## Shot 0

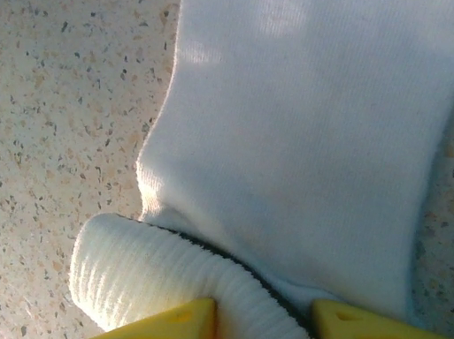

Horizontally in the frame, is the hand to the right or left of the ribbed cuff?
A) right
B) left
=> A)
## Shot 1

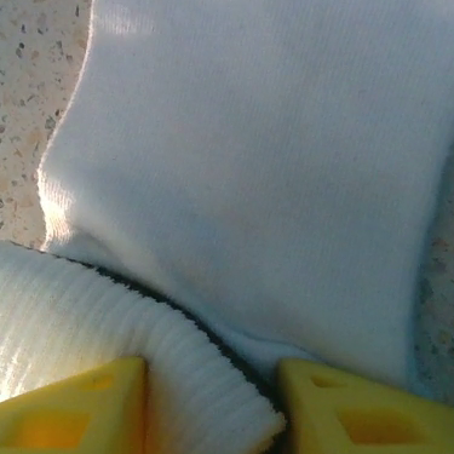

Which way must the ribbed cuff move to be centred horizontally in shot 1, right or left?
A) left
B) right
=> B)
